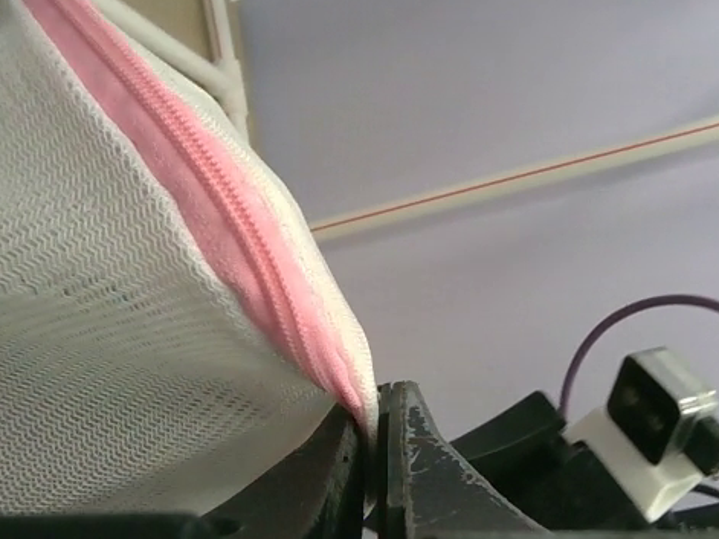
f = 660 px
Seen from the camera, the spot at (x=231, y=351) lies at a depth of thirteen centimetres.
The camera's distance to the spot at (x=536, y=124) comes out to eighty centimetres.
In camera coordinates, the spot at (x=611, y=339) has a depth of seventy-five centimetres.
